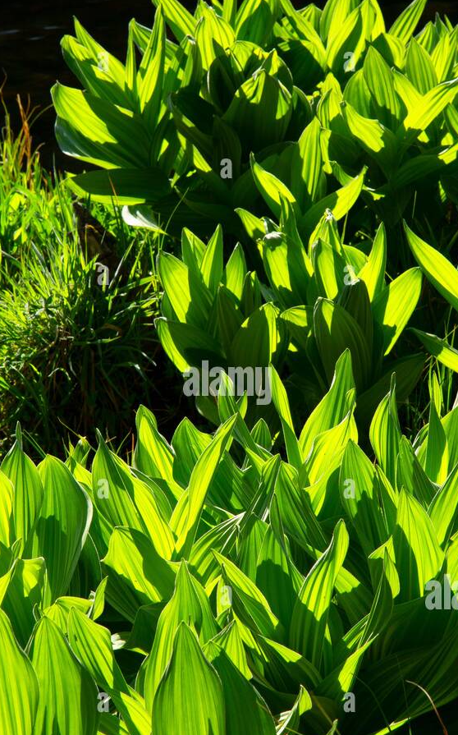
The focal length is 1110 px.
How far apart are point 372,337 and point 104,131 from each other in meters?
1.37

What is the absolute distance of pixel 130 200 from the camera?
3.70m

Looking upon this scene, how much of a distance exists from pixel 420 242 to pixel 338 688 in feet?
4.73

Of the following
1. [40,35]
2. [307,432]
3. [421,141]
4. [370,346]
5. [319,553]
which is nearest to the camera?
[319,553]

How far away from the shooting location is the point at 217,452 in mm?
1986

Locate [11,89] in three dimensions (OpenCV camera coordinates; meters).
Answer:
(-1.40, -1.77, 7.17)

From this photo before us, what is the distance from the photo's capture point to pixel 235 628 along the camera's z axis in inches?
62.1

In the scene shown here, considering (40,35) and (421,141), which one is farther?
(40,35)

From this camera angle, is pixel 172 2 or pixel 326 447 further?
pixel 172 2

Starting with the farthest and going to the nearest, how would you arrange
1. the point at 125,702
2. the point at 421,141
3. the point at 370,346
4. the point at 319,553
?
the point at 421,141, the point at 370,346, the point at 319,553, the point at 125,702

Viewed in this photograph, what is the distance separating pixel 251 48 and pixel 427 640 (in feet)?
7.64

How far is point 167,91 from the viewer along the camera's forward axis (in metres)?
3.66

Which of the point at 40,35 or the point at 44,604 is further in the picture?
the point at 40,35

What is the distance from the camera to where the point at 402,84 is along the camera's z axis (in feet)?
11.2

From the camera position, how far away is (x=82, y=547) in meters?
1.92

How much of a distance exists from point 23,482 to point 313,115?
2.06 metres

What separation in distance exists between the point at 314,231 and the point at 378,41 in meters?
1.15

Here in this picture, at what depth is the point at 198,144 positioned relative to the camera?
11.6ft

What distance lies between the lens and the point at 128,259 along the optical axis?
3.76 meters

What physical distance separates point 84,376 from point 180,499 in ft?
5.02

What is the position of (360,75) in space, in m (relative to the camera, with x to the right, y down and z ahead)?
(0.41, -0.90, 3.47)

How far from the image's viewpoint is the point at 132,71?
363cm

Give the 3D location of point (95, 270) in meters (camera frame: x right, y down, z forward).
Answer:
(-0.43, -0.31, 3.62)
